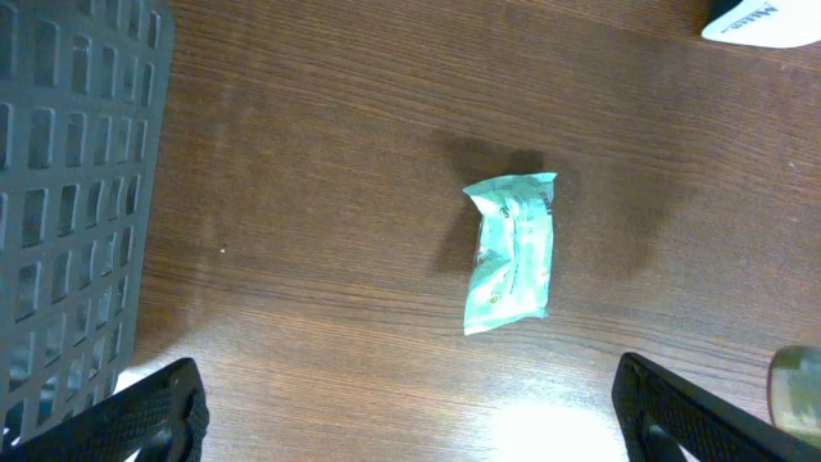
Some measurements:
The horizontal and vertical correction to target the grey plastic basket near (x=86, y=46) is seven inches to the left and three inches up.
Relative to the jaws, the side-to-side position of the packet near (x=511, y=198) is three inches to the right.
